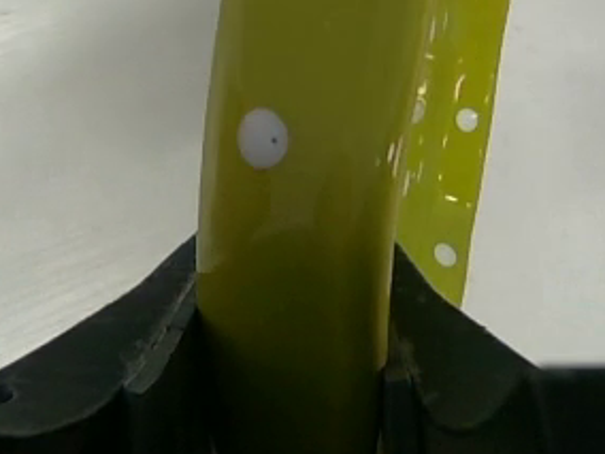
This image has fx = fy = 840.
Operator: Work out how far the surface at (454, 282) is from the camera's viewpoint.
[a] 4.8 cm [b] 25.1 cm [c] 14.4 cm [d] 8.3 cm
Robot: b
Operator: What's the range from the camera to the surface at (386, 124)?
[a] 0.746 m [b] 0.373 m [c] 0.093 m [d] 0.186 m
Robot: c
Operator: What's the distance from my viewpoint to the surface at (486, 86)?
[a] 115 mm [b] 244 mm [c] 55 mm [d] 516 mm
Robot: b
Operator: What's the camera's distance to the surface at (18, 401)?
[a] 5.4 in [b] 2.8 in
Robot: b
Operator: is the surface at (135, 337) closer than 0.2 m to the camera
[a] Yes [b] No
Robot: a
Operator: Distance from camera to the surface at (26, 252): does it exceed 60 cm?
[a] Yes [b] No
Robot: b
